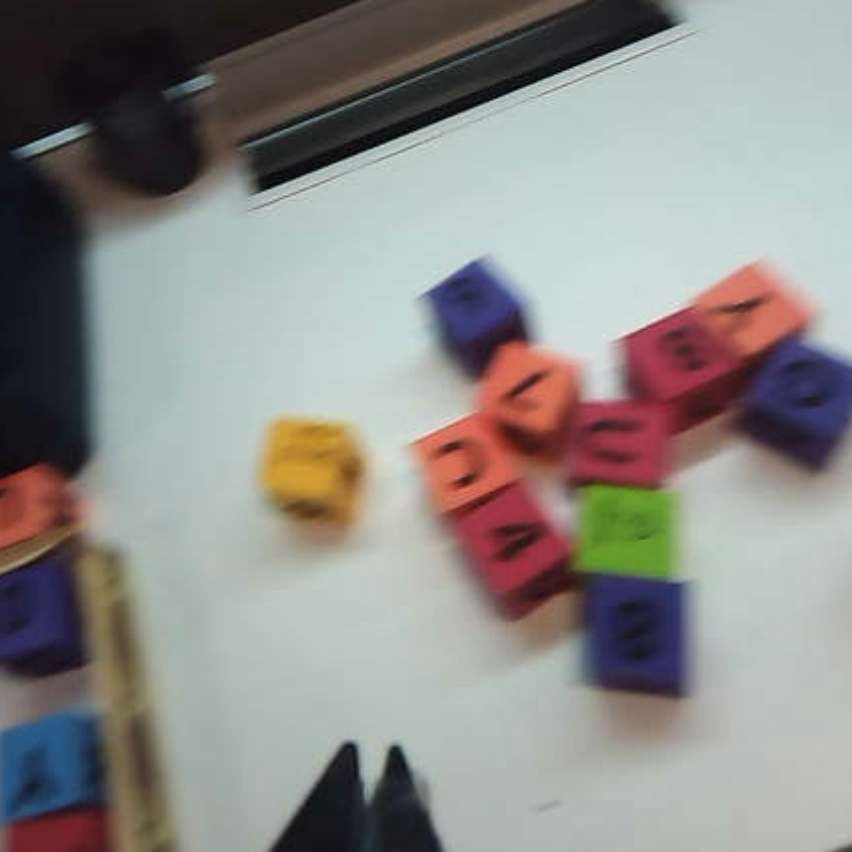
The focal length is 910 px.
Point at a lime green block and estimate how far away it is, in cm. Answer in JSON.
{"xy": [627, 532], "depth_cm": 48.8}
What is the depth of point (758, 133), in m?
0.67
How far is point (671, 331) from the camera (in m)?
0.54
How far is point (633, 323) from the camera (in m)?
0.61
